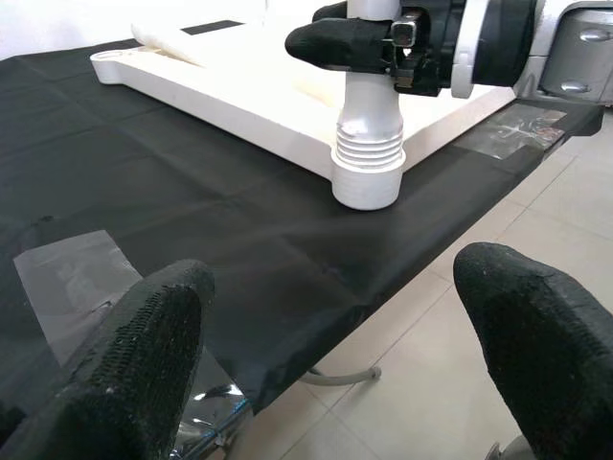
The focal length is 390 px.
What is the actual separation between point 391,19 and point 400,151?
3.87 inches

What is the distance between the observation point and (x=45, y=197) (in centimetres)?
32.7

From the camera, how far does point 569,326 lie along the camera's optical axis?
0.065m

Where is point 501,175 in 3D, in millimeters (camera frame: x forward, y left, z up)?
(344, -169, 47)

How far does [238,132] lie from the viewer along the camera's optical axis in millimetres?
398

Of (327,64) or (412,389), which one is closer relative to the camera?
(327,64)

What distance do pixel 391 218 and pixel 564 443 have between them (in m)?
0.238

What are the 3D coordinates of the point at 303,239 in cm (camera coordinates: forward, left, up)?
(28.2, 0.5, -0.7)

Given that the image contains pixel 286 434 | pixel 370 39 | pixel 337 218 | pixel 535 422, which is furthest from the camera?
pixel 286 434

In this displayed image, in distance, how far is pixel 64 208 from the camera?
0.312 meters

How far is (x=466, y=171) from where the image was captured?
1.150ft

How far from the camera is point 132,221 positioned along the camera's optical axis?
0.977 feet

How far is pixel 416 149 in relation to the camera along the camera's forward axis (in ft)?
1.122

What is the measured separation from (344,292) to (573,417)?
7.04 inches

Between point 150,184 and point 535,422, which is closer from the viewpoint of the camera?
point 535,422

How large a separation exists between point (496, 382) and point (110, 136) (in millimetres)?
449

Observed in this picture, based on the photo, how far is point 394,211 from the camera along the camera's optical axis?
30.3cm

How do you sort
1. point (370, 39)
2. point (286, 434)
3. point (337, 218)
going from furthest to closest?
1. point (286, 434)
2. point (337, 218)
3. point (370, 39)

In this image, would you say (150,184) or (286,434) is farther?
(286,434)

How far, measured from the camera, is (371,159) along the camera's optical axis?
0.908 ft

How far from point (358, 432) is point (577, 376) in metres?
0.866

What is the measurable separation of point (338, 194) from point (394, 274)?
0.276 feet

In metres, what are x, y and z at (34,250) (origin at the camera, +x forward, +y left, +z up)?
(0.267, 0.189, -0.015)
